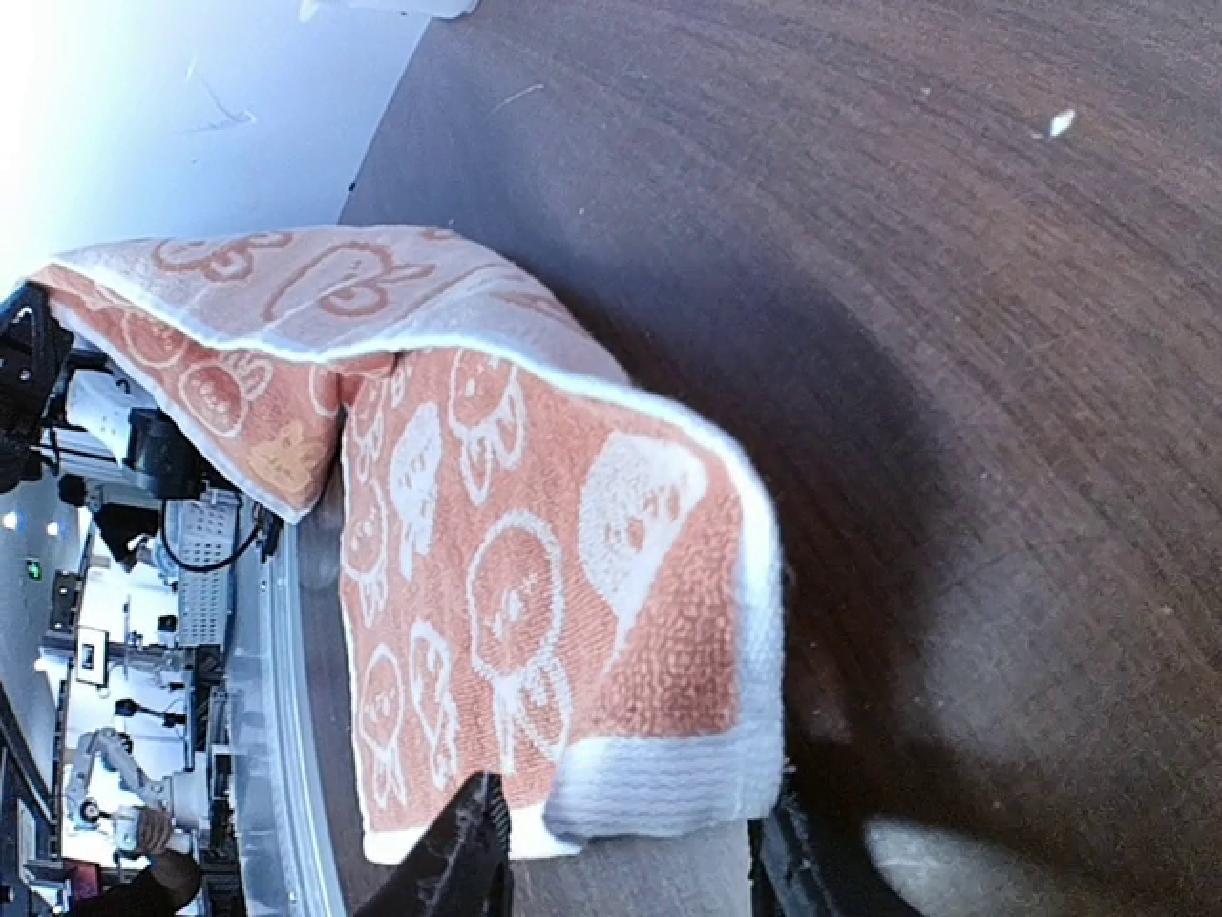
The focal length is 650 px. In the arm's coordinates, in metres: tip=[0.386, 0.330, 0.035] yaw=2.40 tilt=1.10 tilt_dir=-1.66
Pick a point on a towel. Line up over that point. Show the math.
Towel: at (562, 564)
Where the gripper would land: (630, 801)
Offset right in the picture ≈ -0.039 m
Offset up in the picture ≈ 0.047 m
Picture right, in the arm's axes = (cos(yaw), sin(yaw)) = (cos(2.40), sin(2.40)) = (-0.737, 0.675)
Picture up, in the arm's axes = (-sin(yaw), cos(yaw)) = (-0.675, -0.737)
Move = offset right × picture right + offset up × picture up = -0.039 × (-0.737, 0.675) + 0.047 × (-0.675, -0.737) = (-0.003, -0.061) m
Target = tip + move = (0.386, 0.330) + (-0.003, -0.061) = (0.383, 0.269) m
Distance to move = √((-0.003)² + (-0.061)²) = 0.061 m
Lined up to begin with (within 0.02 m)? 0.061 ≥ 0.02, so no
